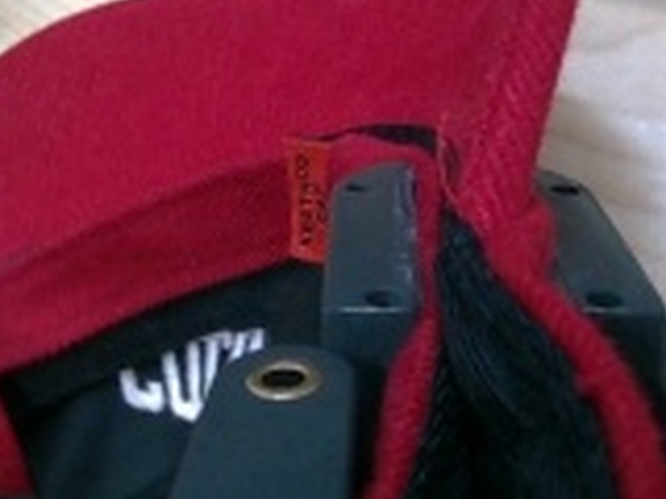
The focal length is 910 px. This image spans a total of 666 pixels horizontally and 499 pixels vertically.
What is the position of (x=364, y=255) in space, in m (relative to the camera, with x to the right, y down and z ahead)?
(0.003, 0.001, 0.090)

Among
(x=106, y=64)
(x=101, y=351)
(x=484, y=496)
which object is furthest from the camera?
(x=106, y=64)

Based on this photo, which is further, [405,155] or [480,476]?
[405,155]

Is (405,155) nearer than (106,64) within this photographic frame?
Yes

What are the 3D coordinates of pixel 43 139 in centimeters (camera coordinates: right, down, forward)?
(-7.1, -2.7, 22.6)

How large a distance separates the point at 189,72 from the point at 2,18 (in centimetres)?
11.4

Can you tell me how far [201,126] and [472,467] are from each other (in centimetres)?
14.3

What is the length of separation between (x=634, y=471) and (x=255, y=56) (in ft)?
0.53

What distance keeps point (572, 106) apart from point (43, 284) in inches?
4.52

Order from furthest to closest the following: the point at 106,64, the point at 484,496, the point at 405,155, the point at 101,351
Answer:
the point at 106,64
the point at 101,351
the point at 405,155
the point at 484,496

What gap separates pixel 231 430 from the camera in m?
0.07

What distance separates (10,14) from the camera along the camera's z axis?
11.75 inches

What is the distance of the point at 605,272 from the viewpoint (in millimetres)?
87

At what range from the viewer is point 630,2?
7.80 inches

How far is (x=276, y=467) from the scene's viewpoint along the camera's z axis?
0.07 metres

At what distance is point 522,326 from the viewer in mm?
78

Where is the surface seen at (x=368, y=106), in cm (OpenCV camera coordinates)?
(0.7, -2.9, 18.1)

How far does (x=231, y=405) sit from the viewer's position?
73 mm

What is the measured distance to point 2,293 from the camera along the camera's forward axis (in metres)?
0.18

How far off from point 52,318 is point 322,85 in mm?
72

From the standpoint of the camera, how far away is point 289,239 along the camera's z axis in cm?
17.2

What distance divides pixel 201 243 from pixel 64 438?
0.05 m

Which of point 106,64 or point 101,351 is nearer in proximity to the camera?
point 101,351
